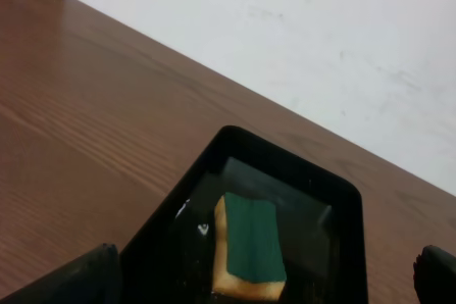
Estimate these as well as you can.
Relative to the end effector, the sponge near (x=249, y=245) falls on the left.
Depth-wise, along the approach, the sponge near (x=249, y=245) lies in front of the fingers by 13.5 cm.
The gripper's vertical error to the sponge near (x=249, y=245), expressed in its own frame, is 11.9 cm down.
